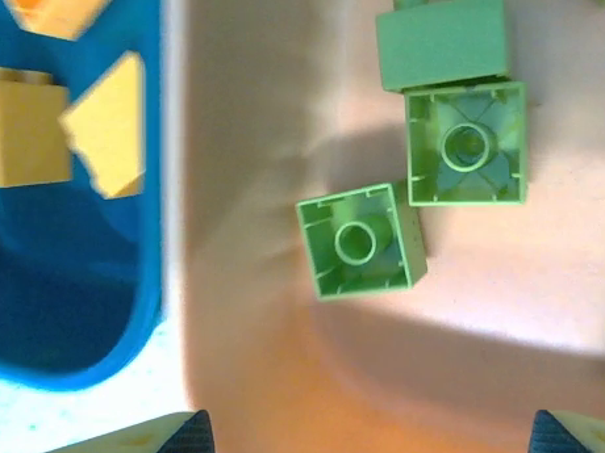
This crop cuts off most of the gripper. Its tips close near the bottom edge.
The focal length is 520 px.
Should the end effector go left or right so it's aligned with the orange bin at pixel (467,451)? right
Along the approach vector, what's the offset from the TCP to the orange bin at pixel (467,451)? about 5.3 cm
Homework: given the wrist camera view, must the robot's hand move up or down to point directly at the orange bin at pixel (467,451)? down
